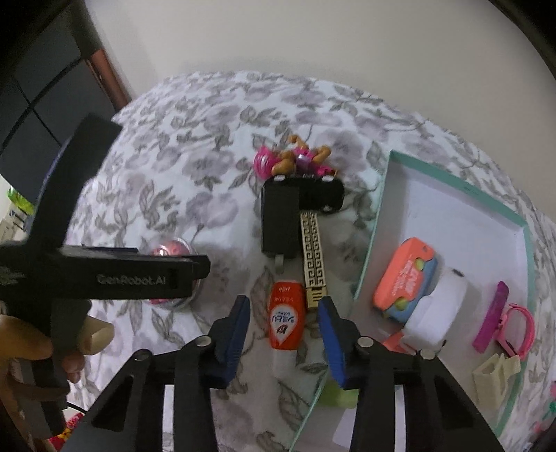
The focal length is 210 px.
Does the orange tube located at (286, 322) fit in 1 cm of space side to side? True or false? Answer: false
Which one is deeper in the image, the black toy car located at (321, 195) or the black box located at (280, 219)? Answer in a sentence. Answer: The black toy car is further away.
Report the depth value at the gold patterned bar located at (315, 256). Give it in cm. Answer in a sentence. Answer: It's roughly 16.3 cm from the lens.
